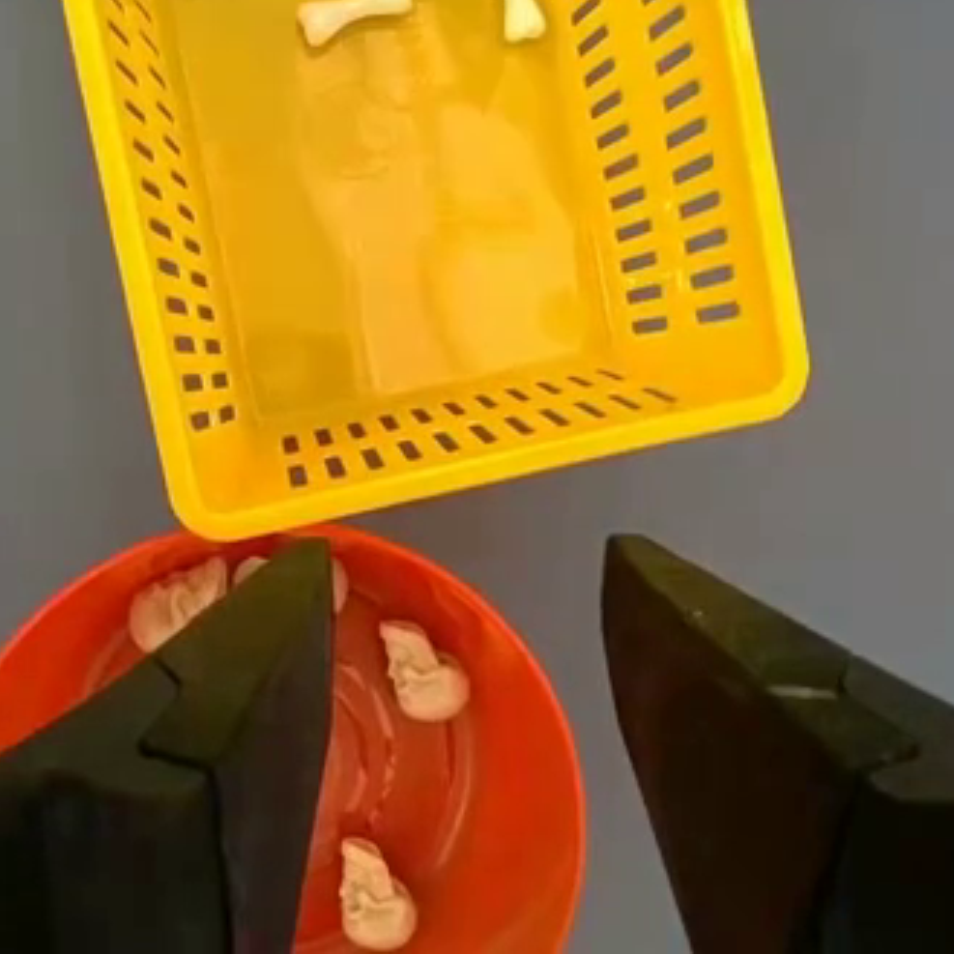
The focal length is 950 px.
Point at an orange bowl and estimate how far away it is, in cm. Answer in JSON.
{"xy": [456, 793], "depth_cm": 20.9}
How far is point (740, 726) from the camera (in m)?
0.077
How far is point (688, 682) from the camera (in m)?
0.087
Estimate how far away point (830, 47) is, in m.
0.222
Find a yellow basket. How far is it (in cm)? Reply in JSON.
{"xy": [450, 233], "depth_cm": 21.3}
